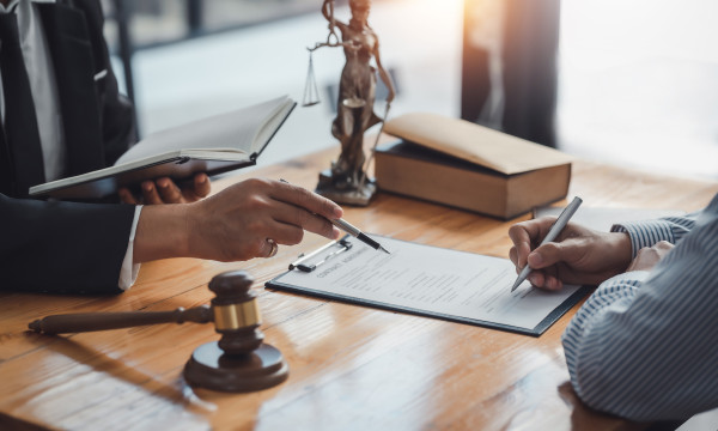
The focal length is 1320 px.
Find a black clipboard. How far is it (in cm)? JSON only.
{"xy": [334, 255], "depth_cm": 128.3}
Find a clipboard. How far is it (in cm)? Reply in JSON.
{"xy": [426, 285], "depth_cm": 120.6}
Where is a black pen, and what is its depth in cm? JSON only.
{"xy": [353, 231], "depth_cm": 121.8}
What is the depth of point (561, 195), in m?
1.466
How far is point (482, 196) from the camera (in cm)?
141.7
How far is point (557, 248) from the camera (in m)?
1.187
